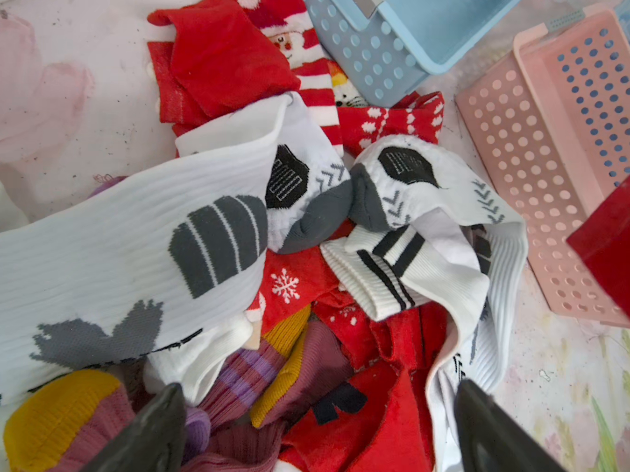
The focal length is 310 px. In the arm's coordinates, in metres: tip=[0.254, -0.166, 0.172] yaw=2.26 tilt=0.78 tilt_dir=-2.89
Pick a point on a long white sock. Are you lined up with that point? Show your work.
Long white sock: at (104, 284)
Going straight down, the gripper lands at: (248, 345)
Offset right in the image ≈ -0.079 m
Offset up in the image ≈ 0.035 m
Image right, in the arm's axes = (cos(yaw), sin(yaw)) = (cos(2.26), sin(2.26)) = (-0.636, 0.772)
Image up, in the arm's axes = (-sin(yaw), cos(yaw)) = (-0.772, -0.636)
Move = offset right × image right + offset up × image up = -0.079 × (-0.636, 0.772) + 0.035 × (-0.772, -0.636) = (0.023, -0.083) m
Goal = tip + move = (0.254, -0.166) + (0.023, -0.083) = (0.277, -0.249) m
Length of the move = √(0.023² + (-0.083)²) = 0.086 m
Lined up (within 0.02 m)? 0.086 ≥ 0.02, so no
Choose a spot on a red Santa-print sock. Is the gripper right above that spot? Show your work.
Red Santa-print sock: at (278, 12)
Going straight down, the gripper lands at: (248, 345)
Offset right in the image ≈ 0.017 m
Offset up in the image ≈ 0.256 m
Image right, in the arm's axes = (cos(yaw), sin(yaw)) = (cos(2.26), sin(2.26)) = (-0.636, 0.772)
Image up, in the arm's axes = (-sin(yaw), cos(yaw)) = (-0.772, -0.636)
Move = offset right × image right + offset up × image up = 0.017 × (-0.636, 0.772) + 0.256 × (-0.772, -0.636) = (-0.208, -0.150) m
Goal = tip + move = (0.254, -0.166) + (-0.208, -0.150) = (0.046, -0.316) m
Length of the move = √((-0.208)² + (-0.150)²) = 0.256 m
Lined up (within 0.02 m)? 0.256 ≥ 0.02, so no
